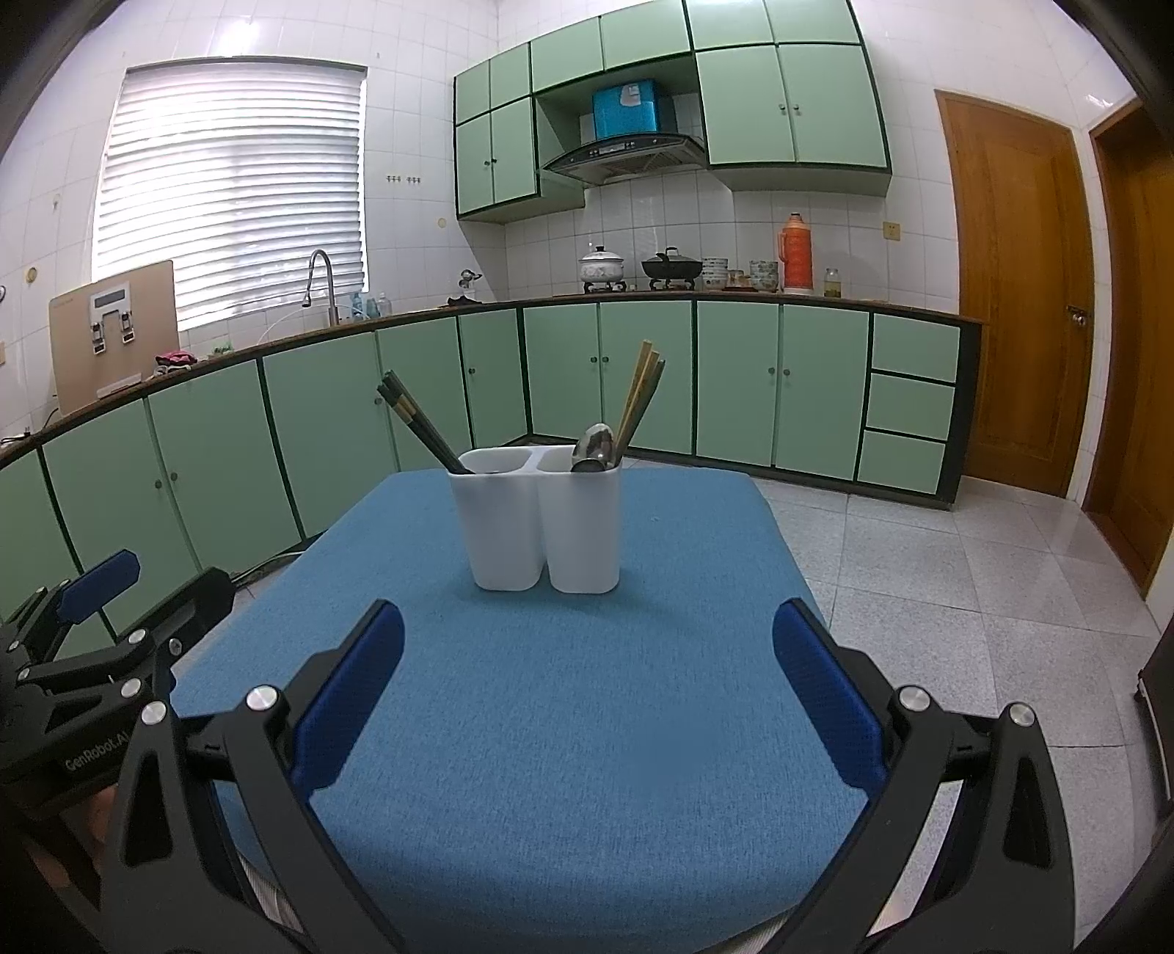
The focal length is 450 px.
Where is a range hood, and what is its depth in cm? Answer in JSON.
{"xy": [633, 153], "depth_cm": 164.8}
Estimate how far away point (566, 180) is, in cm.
208.6
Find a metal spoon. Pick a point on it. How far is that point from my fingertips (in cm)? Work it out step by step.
Where the fingertips would meet: at (594, 606), depth ≈ 12.9 cm
Metal spoon: at (593, 452), depth ≈ 36.2 cm
Forward = object depth − fingertip depth = 36.2 − 12.9 = 23.3 cm
Right of the fingertips ≈ 0.1 cm
Down from the fingertips ≈ -6.0 cm
Total distance = √(forward² + right² + down²) = √(23.3² + 0.1² + (-6.0)²) = 24.1 cm
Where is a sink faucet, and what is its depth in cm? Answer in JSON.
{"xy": [332, 310], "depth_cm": 169.2}
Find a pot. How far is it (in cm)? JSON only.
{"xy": [601, 266], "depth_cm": 205.8}
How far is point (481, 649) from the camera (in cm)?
34.0
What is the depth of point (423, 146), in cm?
191.8
